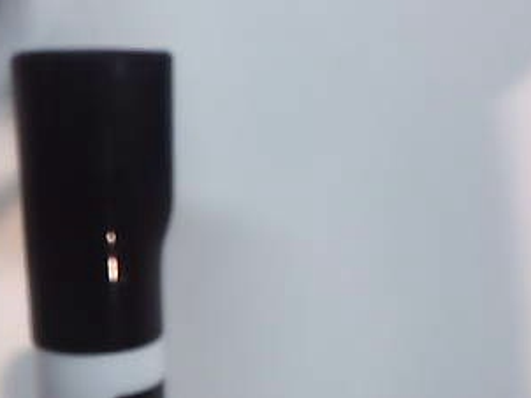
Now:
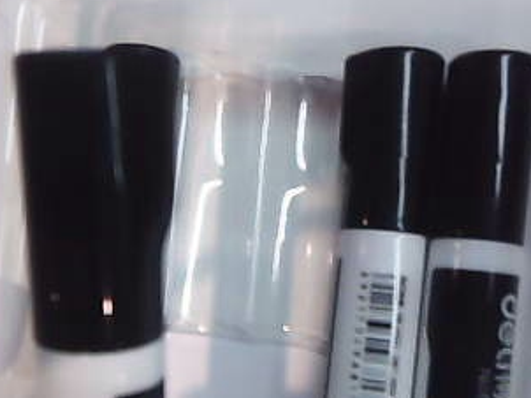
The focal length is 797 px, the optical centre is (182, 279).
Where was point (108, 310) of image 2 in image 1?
moved
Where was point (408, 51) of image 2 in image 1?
out of view
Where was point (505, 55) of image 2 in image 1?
out of view
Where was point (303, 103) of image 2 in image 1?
out of view
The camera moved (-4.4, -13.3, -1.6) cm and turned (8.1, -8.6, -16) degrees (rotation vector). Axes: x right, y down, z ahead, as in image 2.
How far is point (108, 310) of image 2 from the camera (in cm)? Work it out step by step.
Same point in image 1: it moved, so can't triangulate
Depth by eye ≈ 8.0 cm
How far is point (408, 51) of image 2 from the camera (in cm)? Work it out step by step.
Same point in image 1: out of view, so can't triangulate
Depth by eye ≈ 13.3 cm
